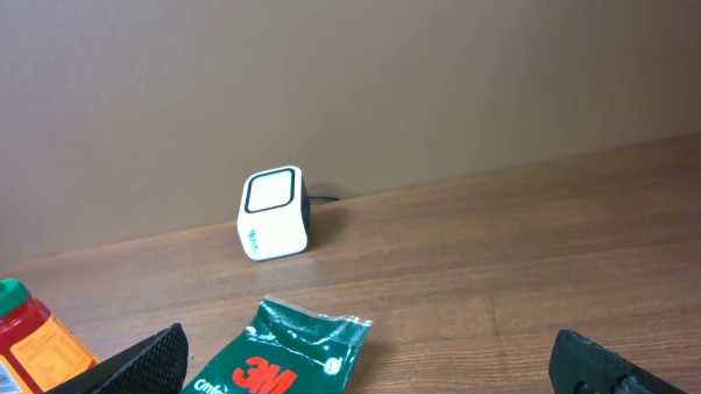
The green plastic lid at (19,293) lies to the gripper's left.
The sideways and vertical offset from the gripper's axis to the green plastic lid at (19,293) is 22 cm to the left and 8 cm down.
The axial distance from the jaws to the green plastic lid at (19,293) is 12 cm.
